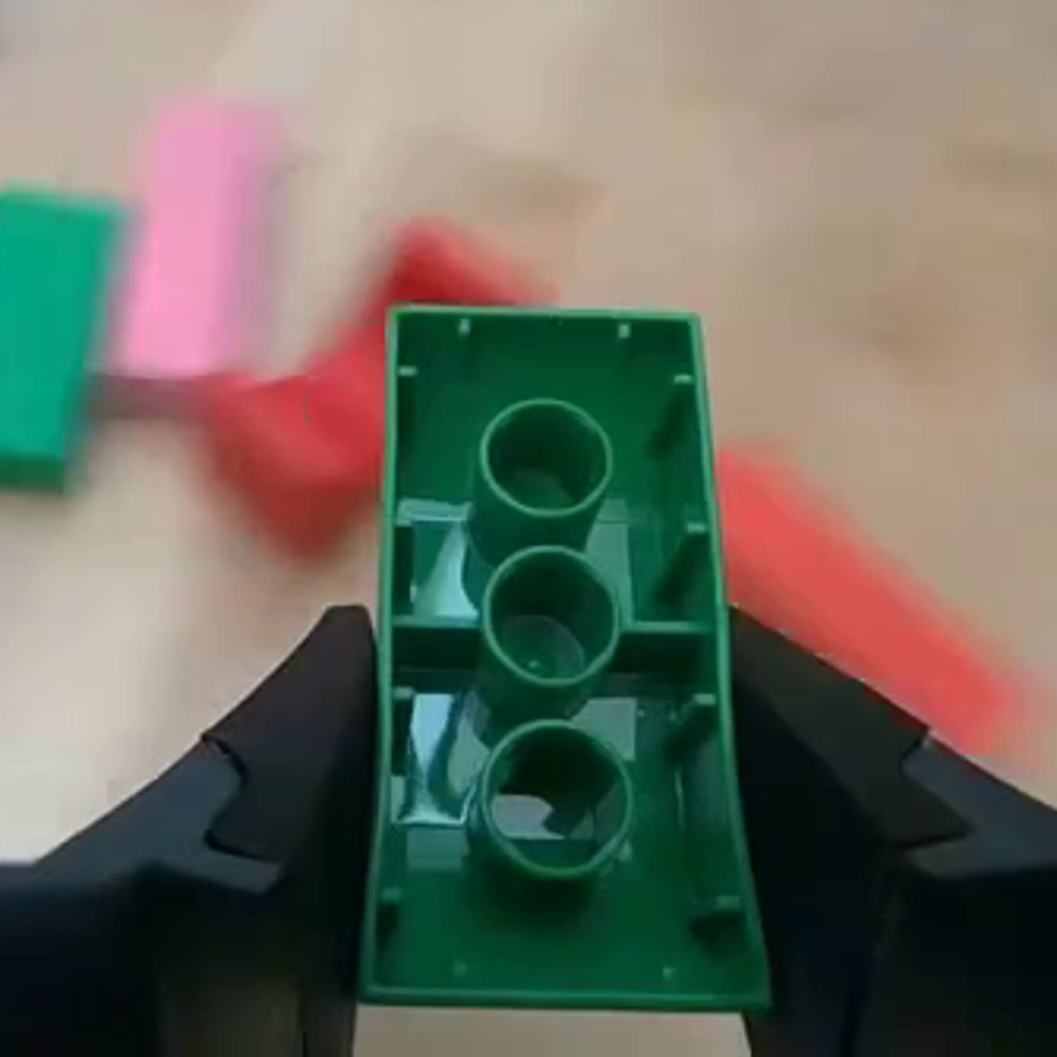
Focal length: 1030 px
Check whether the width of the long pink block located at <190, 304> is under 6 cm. yes
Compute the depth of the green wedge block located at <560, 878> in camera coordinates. 7.8 cm
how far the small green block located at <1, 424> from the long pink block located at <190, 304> 4.2 cm
